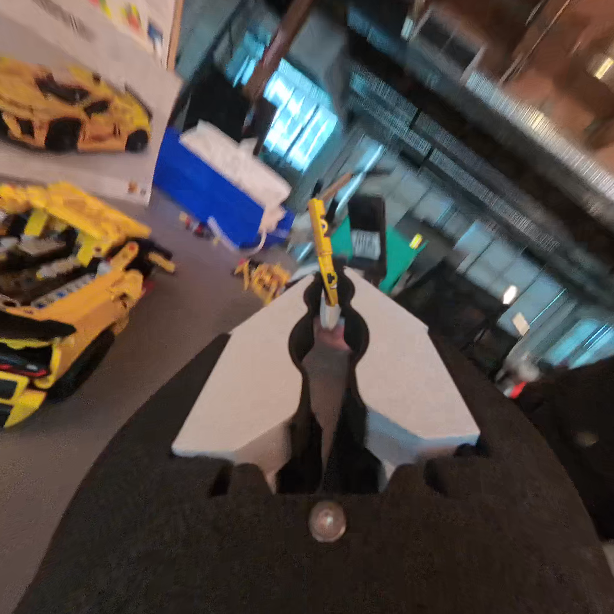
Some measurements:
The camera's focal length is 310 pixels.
point (166, 228) to point (555, 516) straight line (centimetres): 53
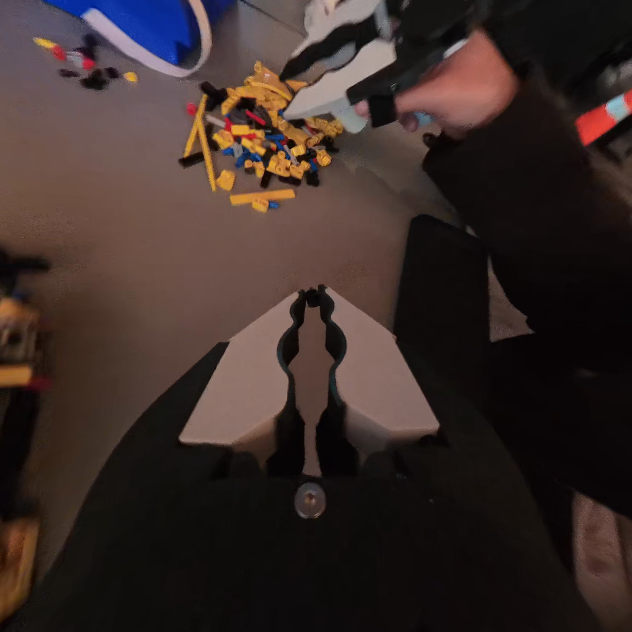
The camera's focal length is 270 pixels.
point (377, 281) to point (502, 16) straight line (centimetres): 20
